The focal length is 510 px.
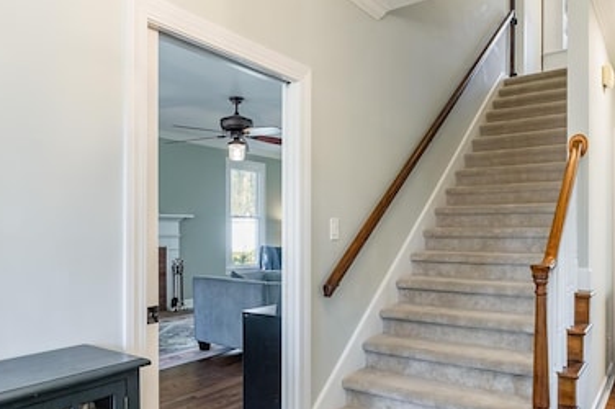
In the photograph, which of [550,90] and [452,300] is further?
[550,90]

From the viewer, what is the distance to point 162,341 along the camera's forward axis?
5511 mm

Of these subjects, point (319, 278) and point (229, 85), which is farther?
point (229, 85)

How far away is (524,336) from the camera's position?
2.75 metres

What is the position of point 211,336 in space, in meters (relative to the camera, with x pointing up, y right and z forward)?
(-1.29, -0.92, 4.94)

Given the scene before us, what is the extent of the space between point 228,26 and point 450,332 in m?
2.12

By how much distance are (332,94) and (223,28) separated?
0.84 meters

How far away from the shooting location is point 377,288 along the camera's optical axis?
330 cm

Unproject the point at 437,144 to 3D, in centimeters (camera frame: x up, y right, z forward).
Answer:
(48, 106, 410)

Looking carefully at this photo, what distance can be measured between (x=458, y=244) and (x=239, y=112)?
11.5ft

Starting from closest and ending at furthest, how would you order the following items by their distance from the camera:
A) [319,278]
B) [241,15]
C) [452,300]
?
[241,15]
[319,278]
[452,300]

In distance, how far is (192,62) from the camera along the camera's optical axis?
14.7 ft

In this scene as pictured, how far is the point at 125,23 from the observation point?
1.86 metres

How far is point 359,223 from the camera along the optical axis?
3.10 meters

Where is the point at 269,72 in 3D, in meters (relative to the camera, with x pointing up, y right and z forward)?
(0.62, -0.18, 2.50)

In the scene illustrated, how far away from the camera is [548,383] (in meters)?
2.13

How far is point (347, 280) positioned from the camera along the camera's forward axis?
301 centimetres

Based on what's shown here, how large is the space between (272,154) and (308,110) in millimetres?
6649

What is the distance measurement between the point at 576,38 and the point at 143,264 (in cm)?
268

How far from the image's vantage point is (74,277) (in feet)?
5.53

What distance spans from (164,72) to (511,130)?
3.24m

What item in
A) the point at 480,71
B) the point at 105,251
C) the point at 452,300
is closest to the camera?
the point at 105,251
